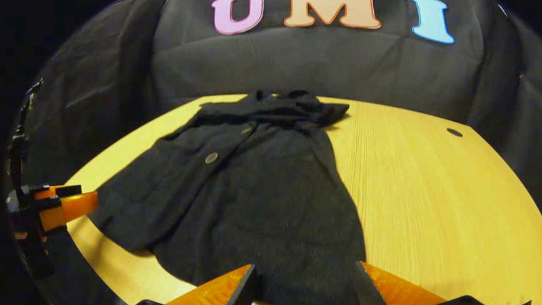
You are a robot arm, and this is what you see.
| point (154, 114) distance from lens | 1.103 meters |
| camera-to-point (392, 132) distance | 0.403 meters |
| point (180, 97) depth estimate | 1.018 meters |
